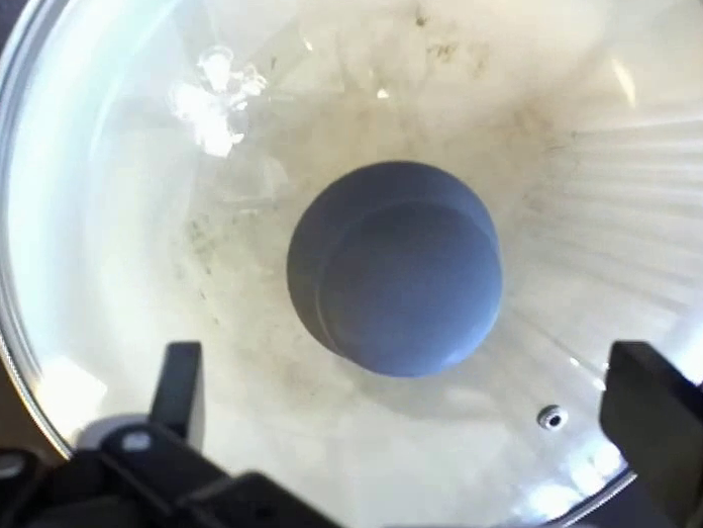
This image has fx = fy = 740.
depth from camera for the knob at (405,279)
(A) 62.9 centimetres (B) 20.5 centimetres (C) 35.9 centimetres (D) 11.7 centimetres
B
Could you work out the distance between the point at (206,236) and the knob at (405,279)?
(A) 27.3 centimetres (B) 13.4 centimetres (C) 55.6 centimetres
B
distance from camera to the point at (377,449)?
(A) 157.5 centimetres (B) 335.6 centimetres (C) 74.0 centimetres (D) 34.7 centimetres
D
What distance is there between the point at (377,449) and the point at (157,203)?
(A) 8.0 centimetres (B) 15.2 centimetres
B
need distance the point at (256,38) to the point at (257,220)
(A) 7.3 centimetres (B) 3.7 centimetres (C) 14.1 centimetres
A
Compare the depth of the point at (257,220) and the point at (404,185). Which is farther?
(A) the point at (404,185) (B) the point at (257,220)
B
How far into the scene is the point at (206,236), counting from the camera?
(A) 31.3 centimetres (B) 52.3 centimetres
A
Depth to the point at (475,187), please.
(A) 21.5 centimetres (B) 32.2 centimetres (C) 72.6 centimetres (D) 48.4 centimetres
B
